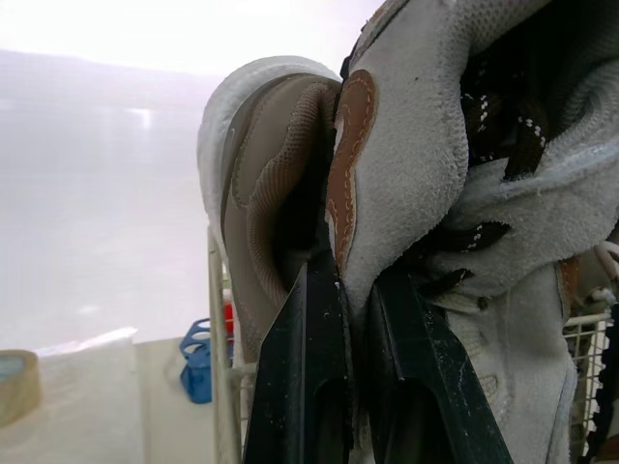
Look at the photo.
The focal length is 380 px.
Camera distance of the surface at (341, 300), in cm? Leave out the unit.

7.0

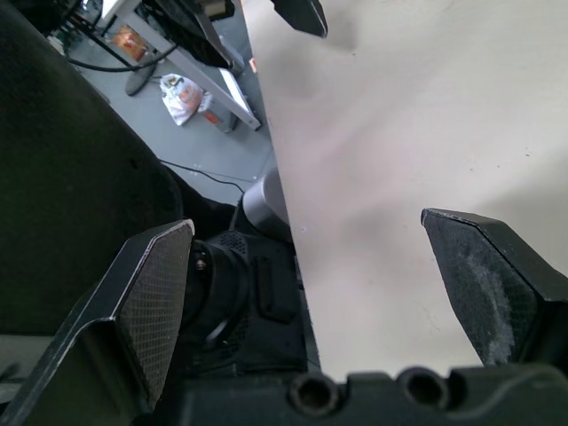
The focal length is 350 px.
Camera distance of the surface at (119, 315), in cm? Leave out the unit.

6.0

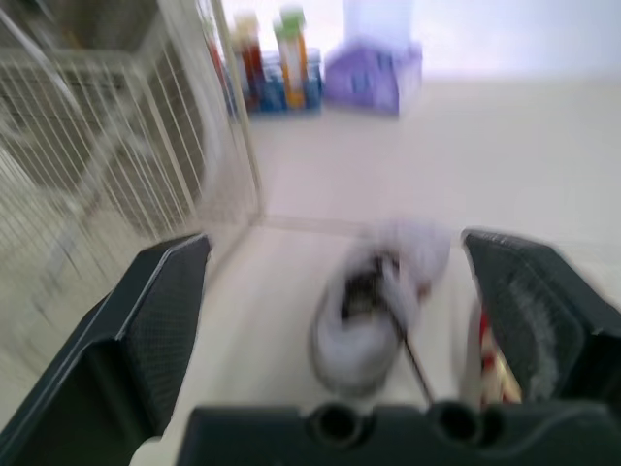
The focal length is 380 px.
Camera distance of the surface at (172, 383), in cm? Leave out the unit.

7.3

